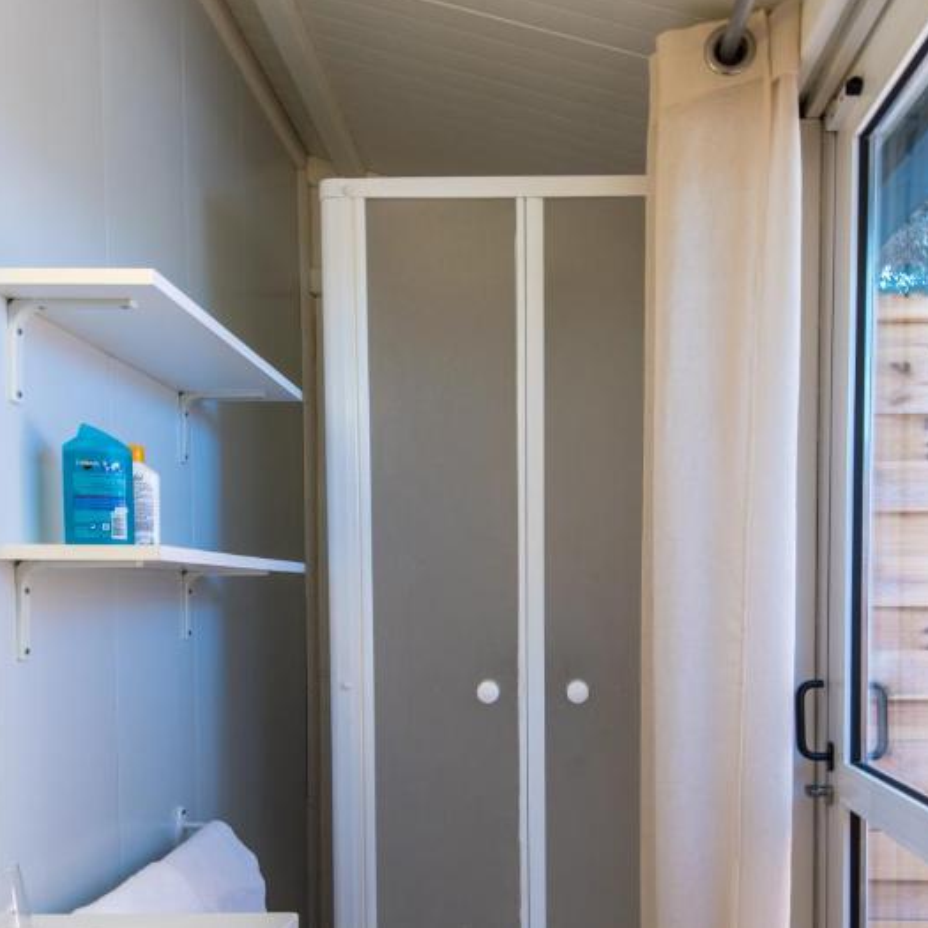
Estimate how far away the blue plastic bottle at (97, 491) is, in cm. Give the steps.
Opposite edges: (92, 425), (92, 544)
True span ≈ 17.4 cm
Span in pixels = 544 - 425 = 119 px
Focal length ≈ 780 px
Distance = focal length × true span / span in pixels = 780 × 17.4 / 119 = 114.1 cm
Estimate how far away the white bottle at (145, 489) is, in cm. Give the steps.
Opposite edges: (143, 444), (146, 546)
True span ≈ 15.9 cm
Span in pixels = √((146 - 143)² + (546 - 444)²) = 102 px
Distance = focal length × true span / span in pixels = 780 × 15.9 / 102 = 121.6 cm
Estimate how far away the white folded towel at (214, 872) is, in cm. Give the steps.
Opposite edges: (194, 830), (264, 911)
True span ≈ 20.8 cm
Span in pixels = √((264 - 194)² + (911 - 830)²) = 107 px
Distance = focal length × true span / span in pixels = 780 × 20.8 / 107 = 151.6 cm
